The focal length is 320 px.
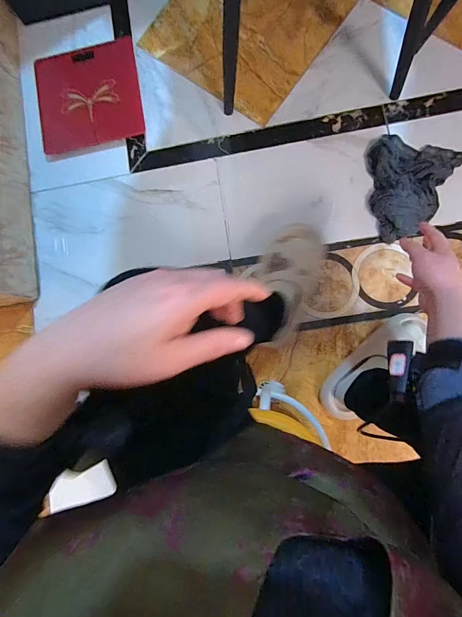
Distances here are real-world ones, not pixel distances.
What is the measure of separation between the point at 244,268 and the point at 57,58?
2.393 ft

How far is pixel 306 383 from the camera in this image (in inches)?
27.81

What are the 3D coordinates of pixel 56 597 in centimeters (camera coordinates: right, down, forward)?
(-8.3, 13.8, 15.3)

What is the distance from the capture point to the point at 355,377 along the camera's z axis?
62.6cm

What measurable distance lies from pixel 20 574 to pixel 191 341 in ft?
0.483

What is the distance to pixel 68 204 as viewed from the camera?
792mm

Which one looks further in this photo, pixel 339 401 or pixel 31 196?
pixel 31 196

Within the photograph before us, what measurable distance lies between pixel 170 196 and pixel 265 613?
76.6cm

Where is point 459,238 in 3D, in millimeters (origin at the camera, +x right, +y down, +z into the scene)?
(508, -156, 717)

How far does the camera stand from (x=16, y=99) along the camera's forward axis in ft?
2.706

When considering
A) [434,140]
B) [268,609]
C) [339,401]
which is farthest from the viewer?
[434,140]

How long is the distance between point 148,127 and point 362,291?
2.112ft

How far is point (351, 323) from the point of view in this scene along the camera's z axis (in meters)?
0.708

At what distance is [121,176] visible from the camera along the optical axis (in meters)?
0.787

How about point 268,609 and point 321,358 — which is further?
point 321,358

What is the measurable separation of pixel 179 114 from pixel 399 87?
512 millimetres

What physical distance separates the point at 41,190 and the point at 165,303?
794mm

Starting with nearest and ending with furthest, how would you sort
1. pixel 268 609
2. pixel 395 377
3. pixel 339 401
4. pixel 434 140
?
pixel 268 609 → pixel 395 377 → pixel 339 401 → pixel 434 140

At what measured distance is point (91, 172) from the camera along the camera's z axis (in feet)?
2.615

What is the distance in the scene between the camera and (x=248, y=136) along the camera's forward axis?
2.562ft

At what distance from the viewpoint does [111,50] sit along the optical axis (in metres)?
0.832

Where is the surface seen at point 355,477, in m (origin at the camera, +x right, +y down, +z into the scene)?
(0.128, 0.173, 0.330)

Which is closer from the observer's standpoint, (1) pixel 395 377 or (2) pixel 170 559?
(2) pixel 170 559
